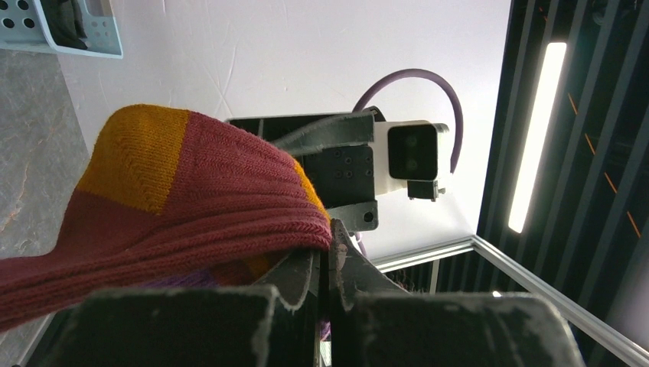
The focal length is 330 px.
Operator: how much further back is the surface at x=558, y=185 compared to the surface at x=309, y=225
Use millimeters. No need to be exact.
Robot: 1647mm
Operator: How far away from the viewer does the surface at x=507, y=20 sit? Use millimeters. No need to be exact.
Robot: 802mm
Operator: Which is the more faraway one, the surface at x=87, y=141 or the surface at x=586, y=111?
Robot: the surface at x=586, y=111
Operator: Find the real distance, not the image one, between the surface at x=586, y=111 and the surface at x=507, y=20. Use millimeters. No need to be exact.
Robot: 1162mm
